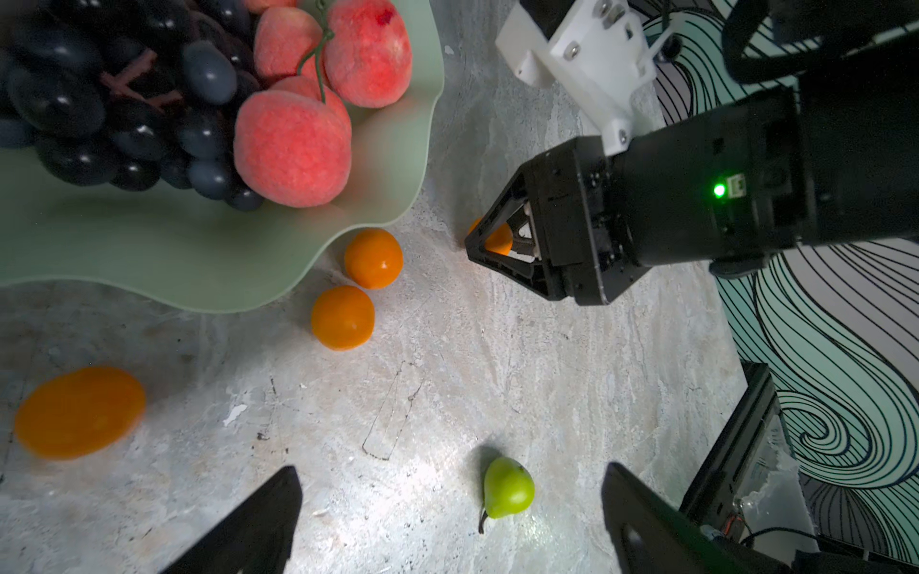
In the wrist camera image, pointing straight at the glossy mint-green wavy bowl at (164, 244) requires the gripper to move up.
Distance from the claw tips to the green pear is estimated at 132 mm.
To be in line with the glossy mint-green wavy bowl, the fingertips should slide 104 mm to the left.
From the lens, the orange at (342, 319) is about 163 mm away.
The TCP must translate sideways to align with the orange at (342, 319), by 54 mm to the left.
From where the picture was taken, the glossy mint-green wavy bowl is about 118 mm away.
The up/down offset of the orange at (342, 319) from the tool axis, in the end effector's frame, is 4 mm up.
